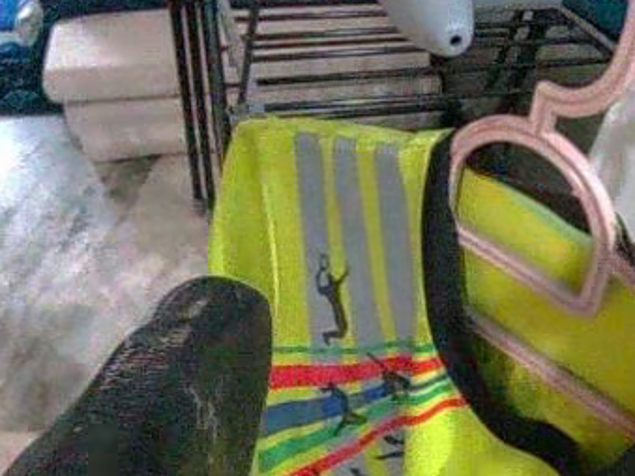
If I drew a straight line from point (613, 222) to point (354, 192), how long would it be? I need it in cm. 12.0
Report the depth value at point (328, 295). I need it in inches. 14.6
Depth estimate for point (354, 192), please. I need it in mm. 335
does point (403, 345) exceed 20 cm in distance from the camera yes
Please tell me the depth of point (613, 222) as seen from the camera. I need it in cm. 24.9
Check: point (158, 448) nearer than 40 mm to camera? no
